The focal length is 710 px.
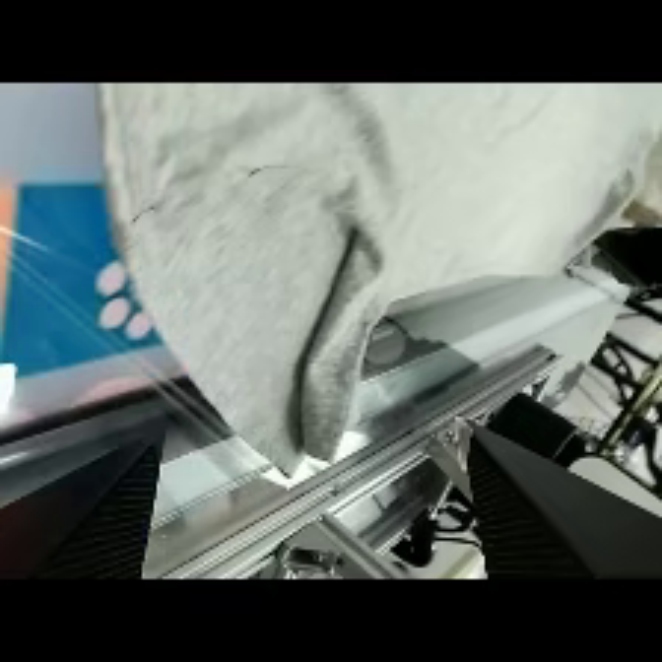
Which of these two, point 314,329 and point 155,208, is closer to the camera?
point 155,208

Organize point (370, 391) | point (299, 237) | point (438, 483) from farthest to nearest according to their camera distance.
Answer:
point (438, 483) → point (370, 391) → point (299, 237)

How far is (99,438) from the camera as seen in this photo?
0.308 metres

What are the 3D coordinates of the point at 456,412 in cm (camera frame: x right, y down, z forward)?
(14.1, 6.7, 67.5)

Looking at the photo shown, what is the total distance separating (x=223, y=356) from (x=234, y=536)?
15.3cm

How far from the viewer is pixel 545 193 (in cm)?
58.5

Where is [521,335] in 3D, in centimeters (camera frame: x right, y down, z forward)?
(22.2, -0.7, 74.0)

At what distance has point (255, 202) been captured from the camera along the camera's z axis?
11.48 inches

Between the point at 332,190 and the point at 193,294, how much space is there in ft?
0.281

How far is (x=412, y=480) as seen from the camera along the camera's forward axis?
26.70 inches

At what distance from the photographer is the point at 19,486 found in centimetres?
28.4

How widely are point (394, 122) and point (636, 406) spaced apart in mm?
2721

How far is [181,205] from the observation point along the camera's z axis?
0.860 ft

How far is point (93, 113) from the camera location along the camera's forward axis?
0.228 m

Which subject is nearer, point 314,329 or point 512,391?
point 314,329

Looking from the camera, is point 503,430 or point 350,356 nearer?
point 350,356

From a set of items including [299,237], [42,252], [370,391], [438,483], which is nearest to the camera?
[42,252]

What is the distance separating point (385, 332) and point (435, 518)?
33.4cm

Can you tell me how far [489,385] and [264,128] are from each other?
1.710ft

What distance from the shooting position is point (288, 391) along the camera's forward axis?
386 millimetres

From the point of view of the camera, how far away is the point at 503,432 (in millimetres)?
729

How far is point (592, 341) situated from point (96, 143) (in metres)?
1.055

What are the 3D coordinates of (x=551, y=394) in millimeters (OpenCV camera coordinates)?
(363, 79, 1062)
